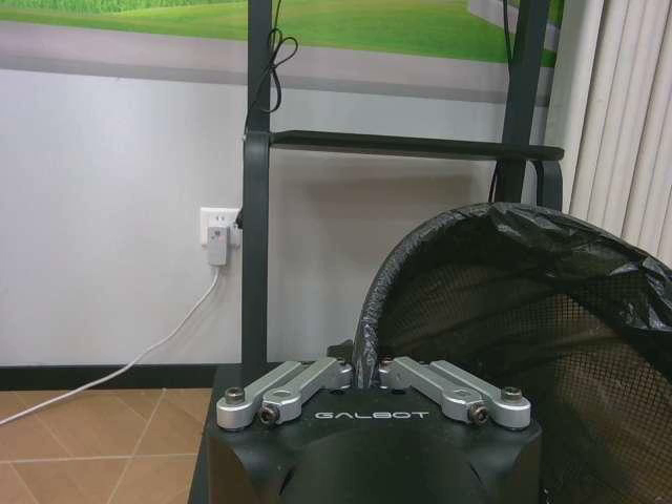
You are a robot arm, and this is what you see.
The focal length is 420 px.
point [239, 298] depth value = 96.5 cm.
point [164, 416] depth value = 88.5 cm.
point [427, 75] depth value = 89.7 cm.
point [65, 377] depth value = 94.9 cm.
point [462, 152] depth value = 66.4 cm.
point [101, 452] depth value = 77.4 cm.
